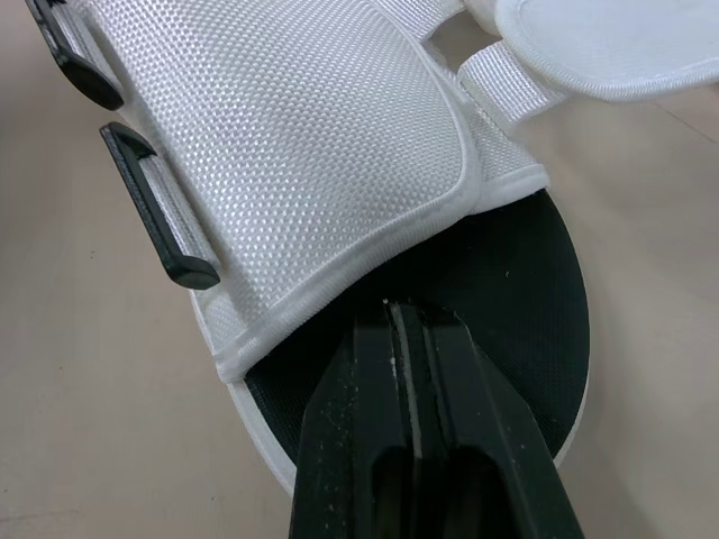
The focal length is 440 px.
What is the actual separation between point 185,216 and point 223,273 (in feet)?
0.044

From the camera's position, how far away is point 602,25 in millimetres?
108

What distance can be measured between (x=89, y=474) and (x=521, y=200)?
139 mm

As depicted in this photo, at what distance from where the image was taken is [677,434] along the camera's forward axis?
0.388 ft

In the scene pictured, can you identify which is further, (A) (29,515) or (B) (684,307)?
(B) (684,307)

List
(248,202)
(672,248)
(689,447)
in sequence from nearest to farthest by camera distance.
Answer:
1. (248,202)
2. (689,447)
3. (672,248)

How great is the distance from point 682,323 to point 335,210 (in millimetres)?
123

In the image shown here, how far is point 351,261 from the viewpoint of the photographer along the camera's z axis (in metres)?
0.083

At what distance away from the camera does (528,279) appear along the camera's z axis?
0.377 feet

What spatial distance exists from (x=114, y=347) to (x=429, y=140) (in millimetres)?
109

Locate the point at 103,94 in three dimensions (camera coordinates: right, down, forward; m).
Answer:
(-0.059, -0.041, 0.101)

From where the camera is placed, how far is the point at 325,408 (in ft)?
0.210

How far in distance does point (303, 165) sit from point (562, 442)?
84 millimetres

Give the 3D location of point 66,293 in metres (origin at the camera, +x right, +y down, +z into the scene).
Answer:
(-0.095, 0.008, 0.142)

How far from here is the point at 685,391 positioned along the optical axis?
125 mm

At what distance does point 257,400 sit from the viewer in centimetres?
9.1

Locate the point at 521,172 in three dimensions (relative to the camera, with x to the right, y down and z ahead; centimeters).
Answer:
(4.3, -2.6, 11.6)

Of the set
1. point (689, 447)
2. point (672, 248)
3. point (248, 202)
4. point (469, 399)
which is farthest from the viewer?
point (672, 248)

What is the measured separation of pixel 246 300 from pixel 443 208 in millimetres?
44

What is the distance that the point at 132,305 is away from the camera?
5.49 inches

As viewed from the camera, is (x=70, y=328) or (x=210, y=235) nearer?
(x=210, y=235)

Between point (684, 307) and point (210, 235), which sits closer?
point (210, 235)

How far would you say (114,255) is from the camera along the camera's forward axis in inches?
5.93
